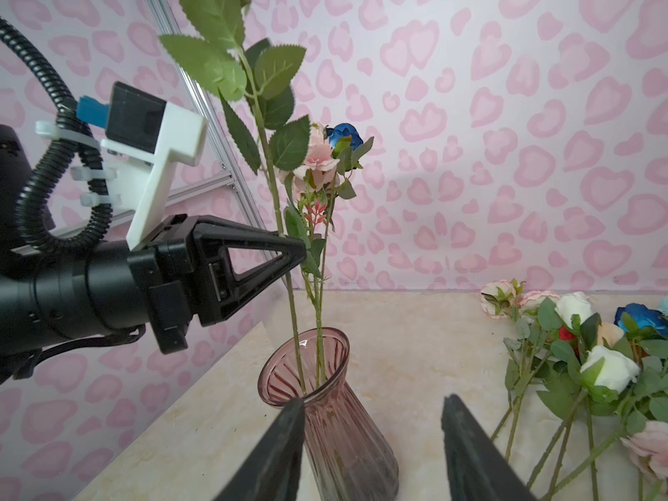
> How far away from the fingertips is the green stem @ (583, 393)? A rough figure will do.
The Euclidean distance from the gripper fingertips to the green stem @ (583, 393) is 15 inches.
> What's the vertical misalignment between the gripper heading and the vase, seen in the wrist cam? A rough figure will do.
In the end effector frame, the vertical misalignment between the approach axis and the vase is 9 inches down.
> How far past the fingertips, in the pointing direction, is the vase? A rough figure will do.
For the fingertips to be even with the vase, the arm must advance 5 inches.
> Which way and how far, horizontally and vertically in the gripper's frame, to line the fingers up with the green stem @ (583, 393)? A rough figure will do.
In gripper coordinates, pointing the fingers straight at the green stem @ (583, 393) calls for a shift of 10 inches right and 8 inches down.
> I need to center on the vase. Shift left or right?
Relative to the end effector, the vase falls on the left.
